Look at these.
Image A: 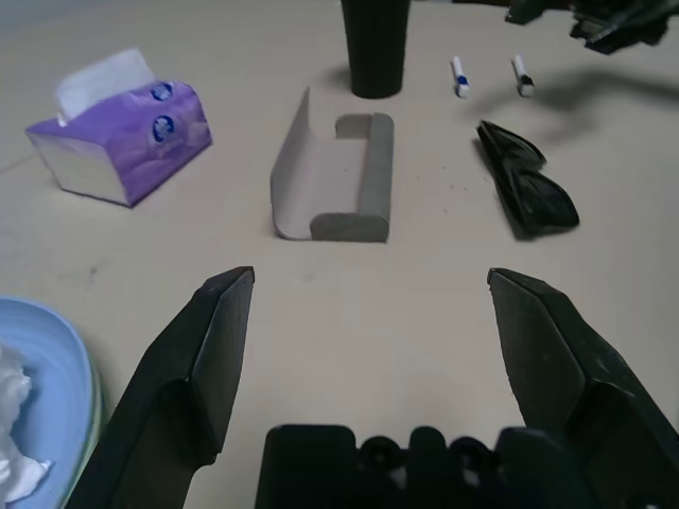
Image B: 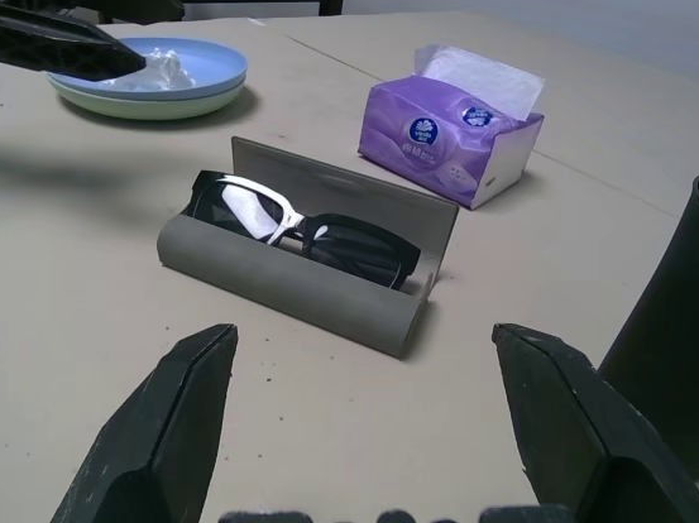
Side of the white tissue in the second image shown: right.
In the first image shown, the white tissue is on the left.
